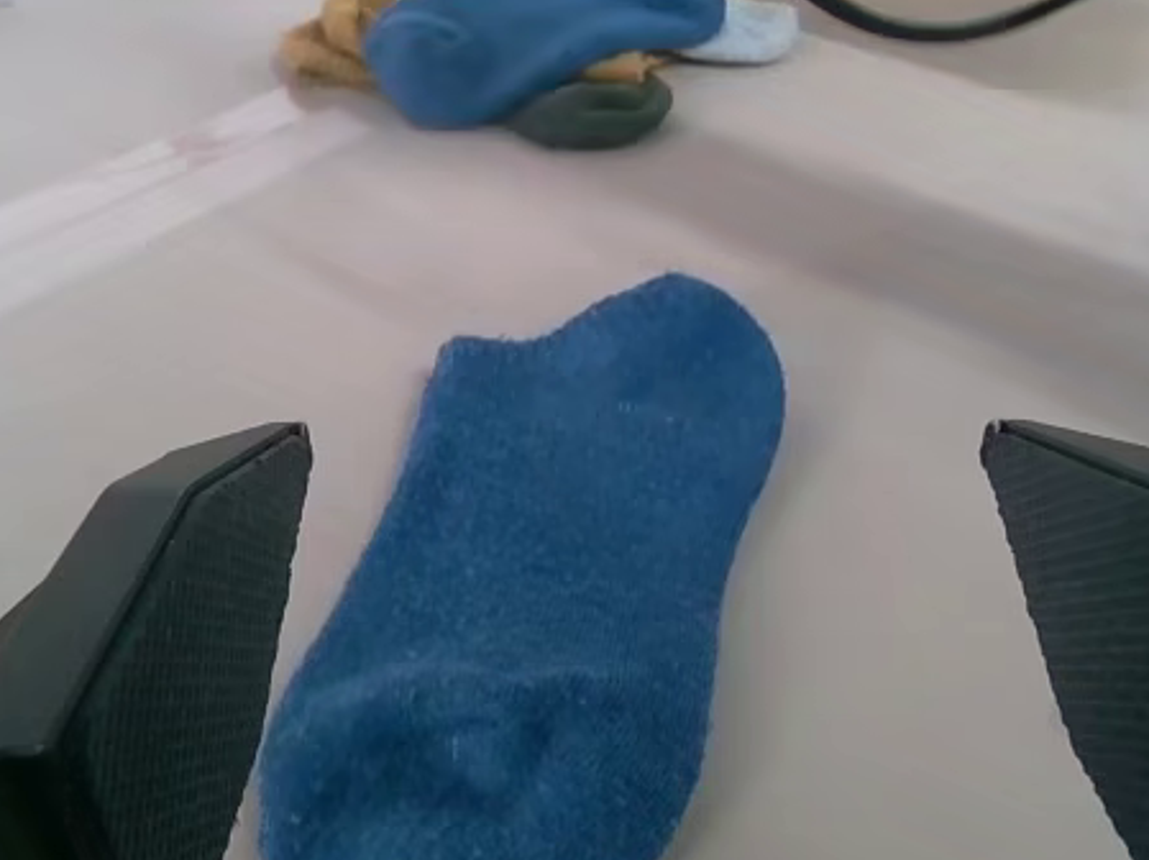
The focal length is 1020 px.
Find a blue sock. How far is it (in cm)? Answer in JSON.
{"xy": [484, 748], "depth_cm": 16.8}
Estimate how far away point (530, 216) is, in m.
0.340
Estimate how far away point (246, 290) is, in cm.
30.4
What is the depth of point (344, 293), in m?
0.303
